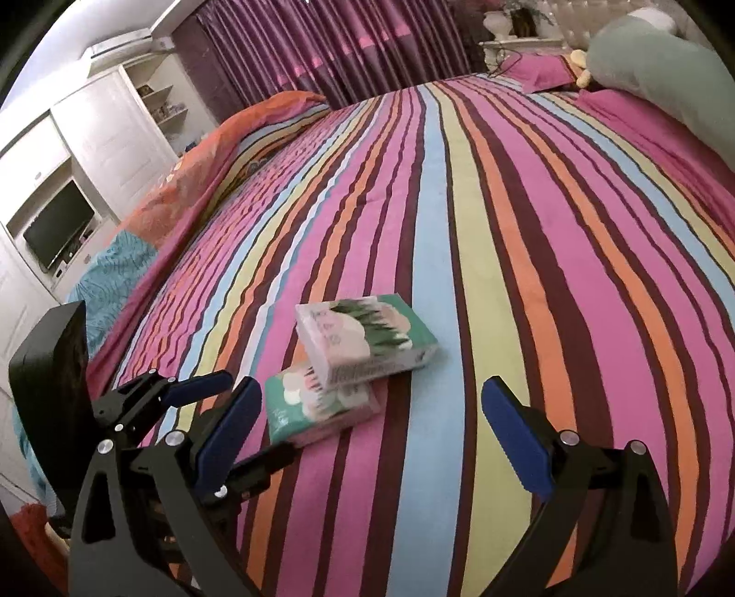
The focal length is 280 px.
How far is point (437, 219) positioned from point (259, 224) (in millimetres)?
306

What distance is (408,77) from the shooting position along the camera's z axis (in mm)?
1829

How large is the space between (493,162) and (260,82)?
2.814 metres

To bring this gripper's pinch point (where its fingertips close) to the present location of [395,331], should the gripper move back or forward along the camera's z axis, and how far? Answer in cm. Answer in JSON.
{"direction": "forward", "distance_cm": 2.4}

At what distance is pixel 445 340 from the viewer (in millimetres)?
178

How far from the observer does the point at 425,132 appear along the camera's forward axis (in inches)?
17.69

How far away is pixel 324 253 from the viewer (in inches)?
11.68

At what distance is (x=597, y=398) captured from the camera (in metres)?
0.113

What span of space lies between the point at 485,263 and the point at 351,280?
0.380 feet

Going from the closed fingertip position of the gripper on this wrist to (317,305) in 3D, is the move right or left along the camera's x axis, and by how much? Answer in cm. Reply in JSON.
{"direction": "left", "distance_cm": 3.3}

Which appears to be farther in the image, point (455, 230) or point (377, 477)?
point (455, 230)

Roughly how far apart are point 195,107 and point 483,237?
11.018 ft

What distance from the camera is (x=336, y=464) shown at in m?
0.150

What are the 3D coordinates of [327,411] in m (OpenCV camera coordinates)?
(-0.025, 0.061, 0.147)

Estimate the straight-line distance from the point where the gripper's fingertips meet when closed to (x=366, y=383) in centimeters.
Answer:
3.2

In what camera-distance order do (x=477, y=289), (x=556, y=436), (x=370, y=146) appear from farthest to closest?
(x=370, y=146)
(x=477, y=289)
(x=556, y=436)

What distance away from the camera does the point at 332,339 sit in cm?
14.0

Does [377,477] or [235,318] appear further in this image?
[235,318]

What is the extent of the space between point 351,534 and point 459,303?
166 millimetres

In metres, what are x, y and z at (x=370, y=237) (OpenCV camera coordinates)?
(-0.003, -0.065, 0.284)

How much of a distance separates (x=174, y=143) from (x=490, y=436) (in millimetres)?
3479

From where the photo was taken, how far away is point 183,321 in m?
0.344

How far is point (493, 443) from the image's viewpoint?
4.95 inches

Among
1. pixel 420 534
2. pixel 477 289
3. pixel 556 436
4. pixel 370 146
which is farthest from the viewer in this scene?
pixel 370 146

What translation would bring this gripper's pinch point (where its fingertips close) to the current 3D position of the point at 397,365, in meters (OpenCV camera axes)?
(0.012, -0.001, 0.023)

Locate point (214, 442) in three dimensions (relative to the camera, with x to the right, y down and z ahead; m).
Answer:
(-0.048, 0.043, 0.067)

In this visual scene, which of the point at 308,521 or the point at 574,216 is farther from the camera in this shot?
the point at 574,216
